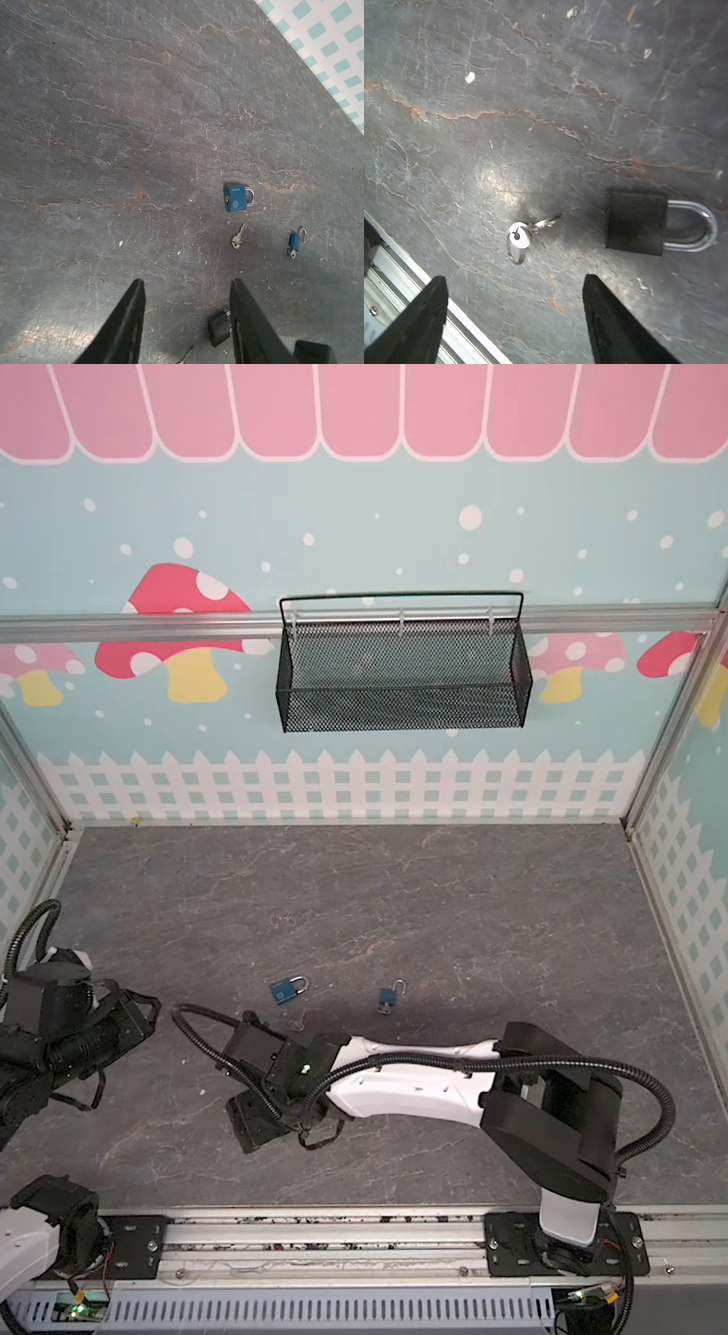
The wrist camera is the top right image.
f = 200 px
* **viewer distance to the ringed key at (x=529, y=231):** 142 millimetres
* **breadth of the black padlock at (x=637, y=222):** 31 millimetres
* **distance from camera to the black padlock at (x=637, y=222):** 108 millimetres
* **distance between the table at (x=451, y=94) and the ringed key at (x=529, y=231):** 109 millimetres
